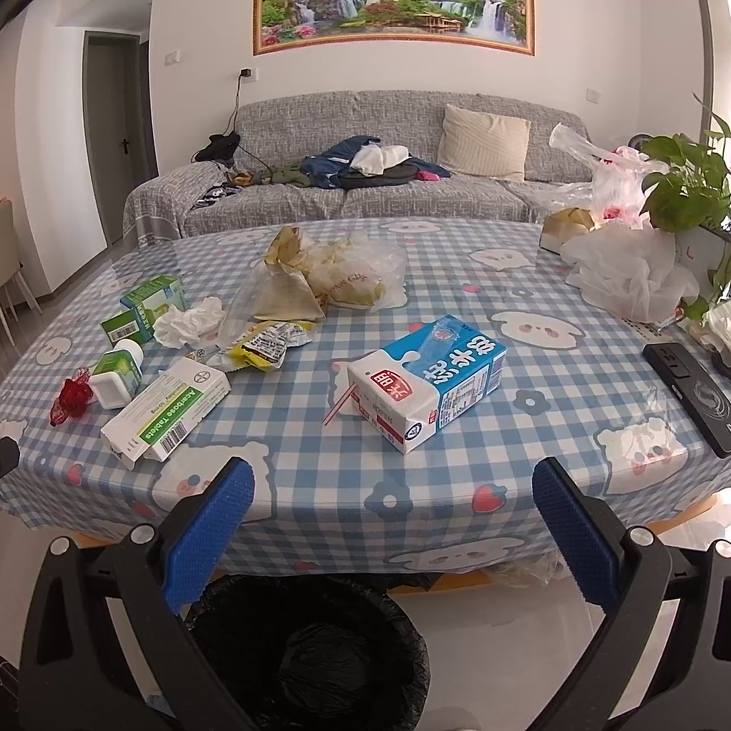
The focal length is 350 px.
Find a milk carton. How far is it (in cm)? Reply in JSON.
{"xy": [424, 379], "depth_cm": 23.7}
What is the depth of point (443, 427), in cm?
25.7
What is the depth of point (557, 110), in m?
1.409
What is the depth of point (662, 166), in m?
0.353
